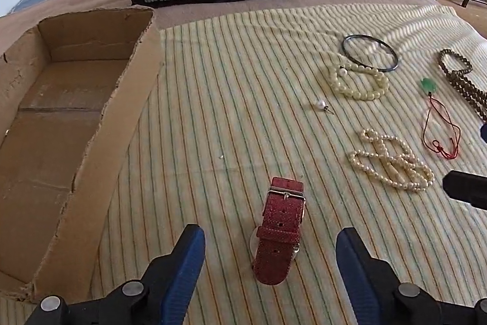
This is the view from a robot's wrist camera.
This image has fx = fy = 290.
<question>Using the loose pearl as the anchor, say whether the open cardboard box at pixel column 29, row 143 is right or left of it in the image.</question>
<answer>Left</answer>
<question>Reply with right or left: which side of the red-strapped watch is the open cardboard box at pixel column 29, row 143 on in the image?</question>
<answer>Left</answer>
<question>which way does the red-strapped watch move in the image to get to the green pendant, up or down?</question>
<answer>Up</answer>
